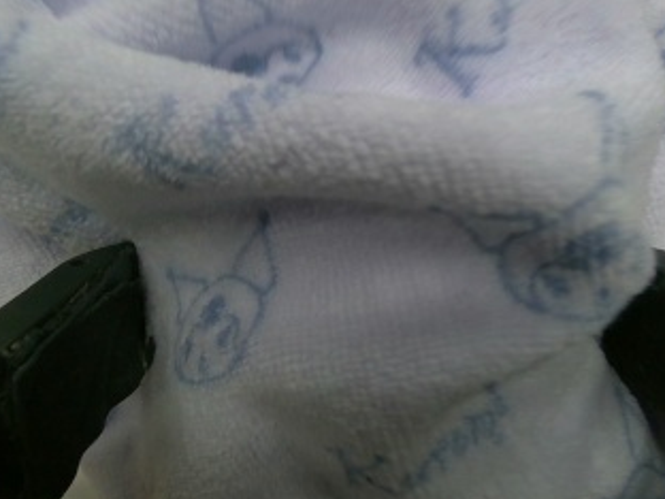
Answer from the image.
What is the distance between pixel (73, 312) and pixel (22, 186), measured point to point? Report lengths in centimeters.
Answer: 3.4
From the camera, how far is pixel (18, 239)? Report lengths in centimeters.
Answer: 9.1
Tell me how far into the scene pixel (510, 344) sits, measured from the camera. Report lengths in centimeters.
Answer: 6.9
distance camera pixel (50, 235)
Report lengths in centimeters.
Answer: 8.9
